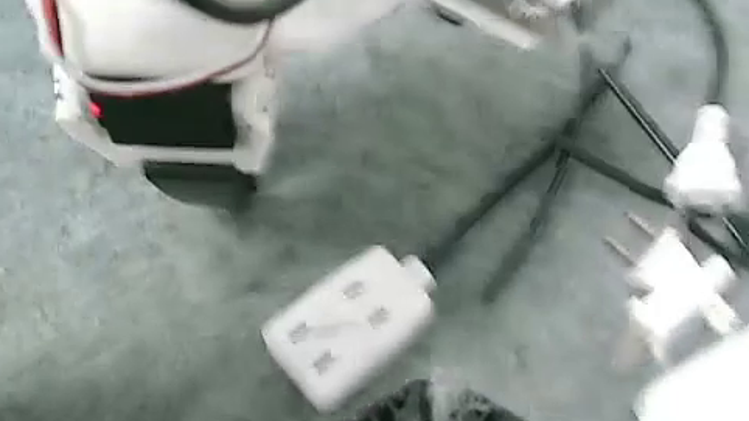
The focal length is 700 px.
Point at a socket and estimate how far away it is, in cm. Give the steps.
Location: (348, 328)
Edges: (288, 377), (423, 264)
Span in the image = sqrt((423 - 288)^2 + (377 - 264)^2) = 176 px
Real span ≈ 5.8 cm
Distance = focal length * real span / span in the image = 700 * 5.8 / 176 = 23.1 cm
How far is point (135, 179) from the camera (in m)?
0.268
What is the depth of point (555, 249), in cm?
26.2
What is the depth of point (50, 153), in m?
0.271
